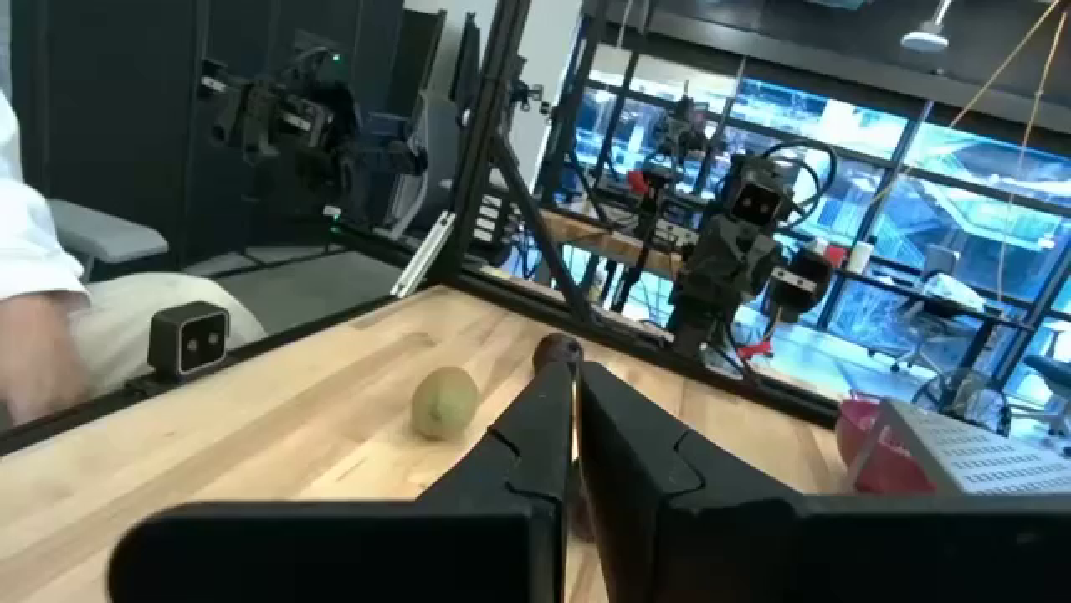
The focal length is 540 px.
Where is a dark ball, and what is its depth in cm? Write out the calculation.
Pixel: (559, 349)
Edges: (534, 353), (580, 350)
Span in the image = √((580 − 534)² + (353 − 350)²) = 46 px
Actual span ≈ 5.2 cm
Distance = focal length × actual span ÷ span in the image = 540 × 5.2 ÷ 46 = 61.0 cm
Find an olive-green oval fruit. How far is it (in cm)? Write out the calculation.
Pixel: (447, 392)
Edges: (444, 367), (444, 438)
Span in the image = 438 − 367 = 71 px
Actual span ≈ 5.6 cm
Distance = focal length × actual span ÷ span in the image = 540 × 5.6 ÷ 71 = 42.6 cm
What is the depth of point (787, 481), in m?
0.539
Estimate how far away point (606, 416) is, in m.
0.082
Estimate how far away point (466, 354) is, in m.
0.618
